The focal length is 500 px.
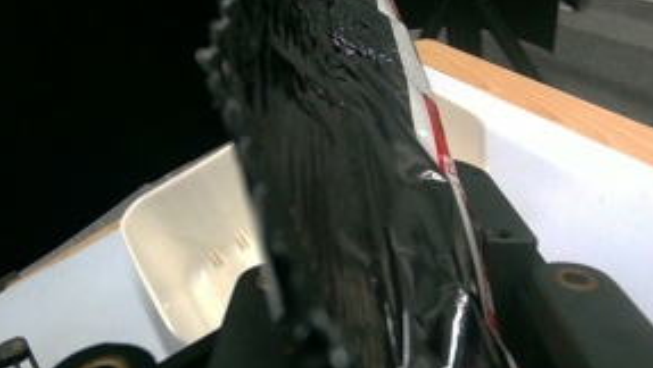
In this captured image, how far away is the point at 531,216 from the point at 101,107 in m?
1.140

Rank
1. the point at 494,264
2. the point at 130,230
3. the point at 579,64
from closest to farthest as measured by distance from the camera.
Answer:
1. the point at 494,264
2. the point at 130,230
3. the point at 579,64

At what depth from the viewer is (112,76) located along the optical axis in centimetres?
120.8

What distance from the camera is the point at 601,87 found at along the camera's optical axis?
1408mm

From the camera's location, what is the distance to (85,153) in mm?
1283

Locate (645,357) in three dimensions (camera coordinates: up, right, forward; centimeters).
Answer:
(-2.0, 3.7, 5.6)

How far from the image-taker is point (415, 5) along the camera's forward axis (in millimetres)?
1515

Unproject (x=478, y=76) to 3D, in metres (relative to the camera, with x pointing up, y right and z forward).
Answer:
(0.121, 0.171, 0.543)

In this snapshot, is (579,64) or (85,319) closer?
(85,319)

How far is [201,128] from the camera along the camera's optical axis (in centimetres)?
142.3

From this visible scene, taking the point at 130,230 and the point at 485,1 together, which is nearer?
the point at 130,230

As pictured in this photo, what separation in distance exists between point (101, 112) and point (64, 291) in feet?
2.954

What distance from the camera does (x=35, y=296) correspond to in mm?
454

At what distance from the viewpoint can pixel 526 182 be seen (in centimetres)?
39.2

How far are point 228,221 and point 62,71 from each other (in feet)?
3.090

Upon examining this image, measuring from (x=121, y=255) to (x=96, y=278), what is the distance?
0.028 meters

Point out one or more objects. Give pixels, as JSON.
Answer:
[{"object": "bag", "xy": [360, 241]}]

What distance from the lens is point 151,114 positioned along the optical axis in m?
1.316
